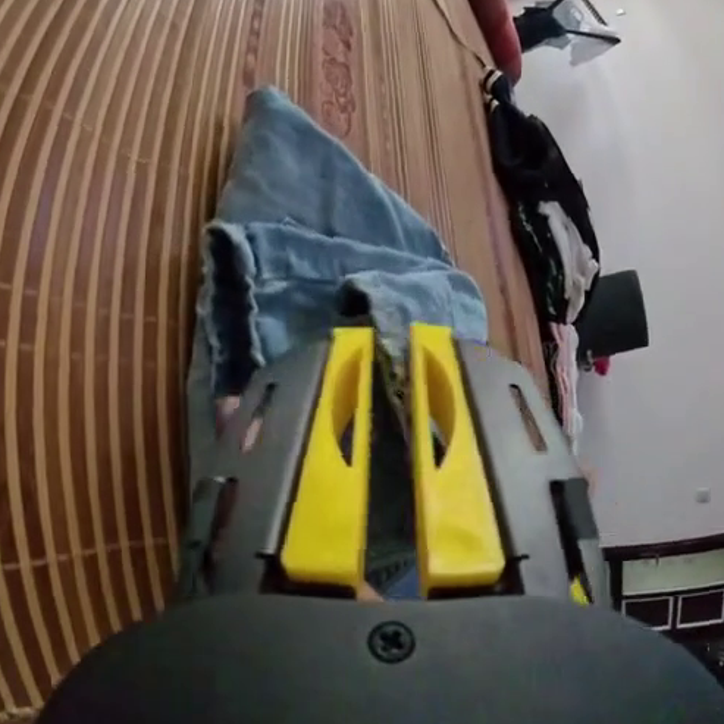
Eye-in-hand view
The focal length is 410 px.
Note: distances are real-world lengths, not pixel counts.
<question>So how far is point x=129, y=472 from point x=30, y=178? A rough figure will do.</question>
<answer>roughly 0.13 m</answer>
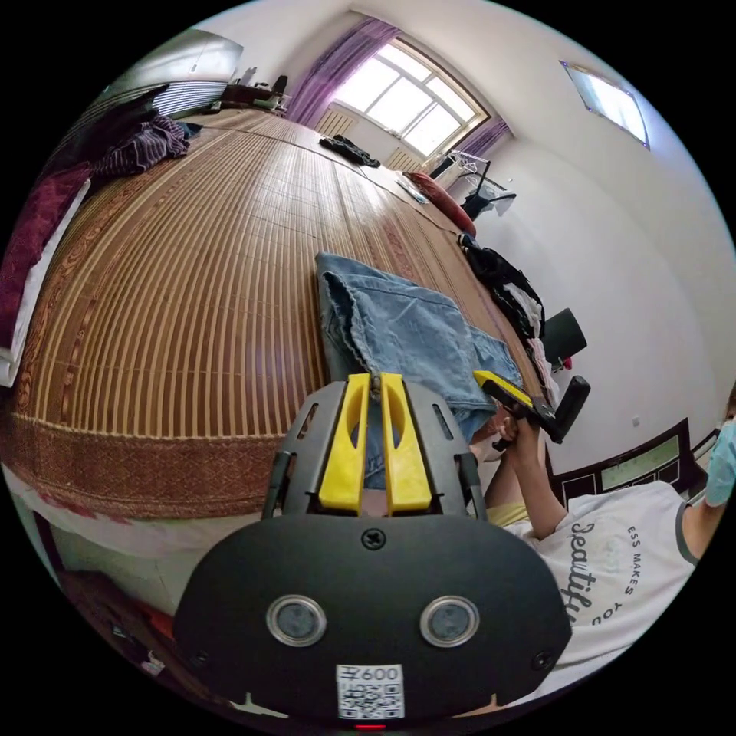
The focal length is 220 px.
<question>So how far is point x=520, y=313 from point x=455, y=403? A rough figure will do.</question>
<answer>roughly 1.09 m</answer>
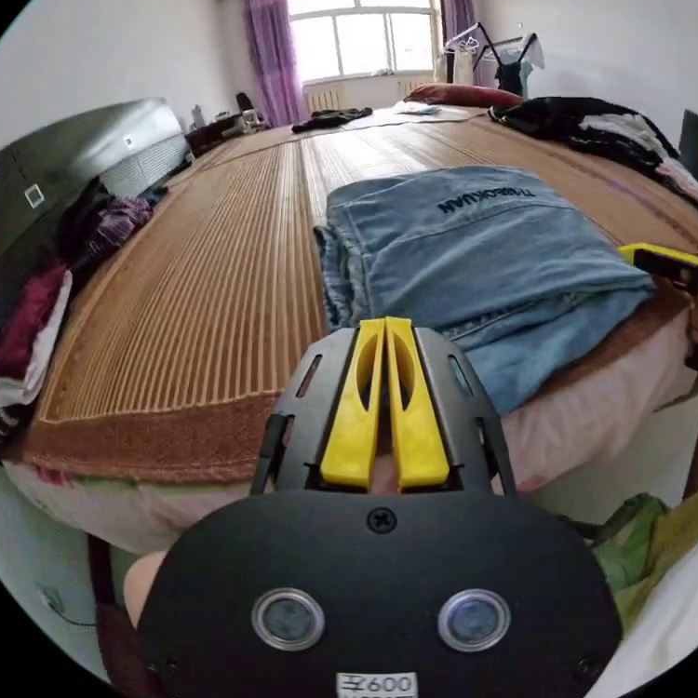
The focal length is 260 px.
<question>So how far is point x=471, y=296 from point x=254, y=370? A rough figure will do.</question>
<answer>roughly 0.20 m</answer>
